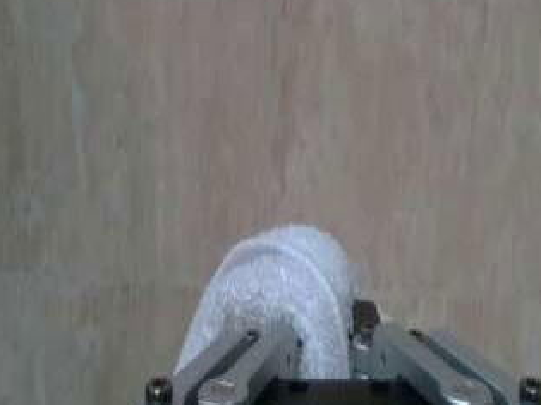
camera-to-surface at (x=31, y=344) distance: 345 mm
towel pixel: (x=279, y=294)
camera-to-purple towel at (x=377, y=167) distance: not in frame
the surface at (x=26, y=158) camera depth: 326 mm
